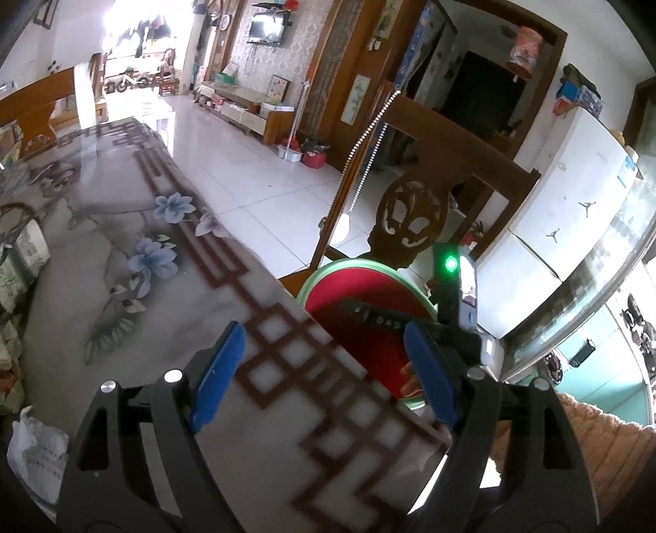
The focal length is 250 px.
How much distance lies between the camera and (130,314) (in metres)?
0.17

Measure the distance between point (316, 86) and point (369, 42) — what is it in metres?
0.71

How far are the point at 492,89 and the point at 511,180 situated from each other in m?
3.59

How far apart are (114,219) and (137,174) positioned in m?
0.12

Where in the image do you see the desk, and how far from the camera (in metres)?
(122, 254), 0.200 metres

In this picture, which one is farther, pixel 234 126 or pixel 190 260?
pixel 234 126

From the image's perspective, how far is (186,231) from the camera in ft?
0.82

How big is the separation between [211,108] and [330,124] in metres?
1.89

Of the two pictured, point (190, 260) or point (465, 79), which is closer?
point (190, 260)

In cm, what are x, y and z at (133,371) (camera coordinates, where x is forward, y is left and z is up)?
(13.6, 14.7, -8.7)

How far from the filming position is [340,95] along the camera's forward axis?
2.02 meters

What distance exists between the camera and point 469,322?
19.4 cm

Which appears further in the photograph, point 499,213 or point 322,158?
point 322,158

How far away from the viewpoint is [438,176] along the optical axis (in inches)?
20.47

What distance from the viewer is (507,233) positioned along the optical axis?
1.15 metres

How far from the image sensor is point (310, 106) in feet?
7.25

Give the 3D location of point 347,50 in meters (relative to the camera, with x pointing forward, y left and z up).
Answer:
(1.690, -0.190, 1.854)

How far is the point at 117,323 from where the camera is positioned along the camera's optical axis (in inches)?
6.09

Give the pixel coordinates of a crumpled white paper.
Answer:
(37, 455)
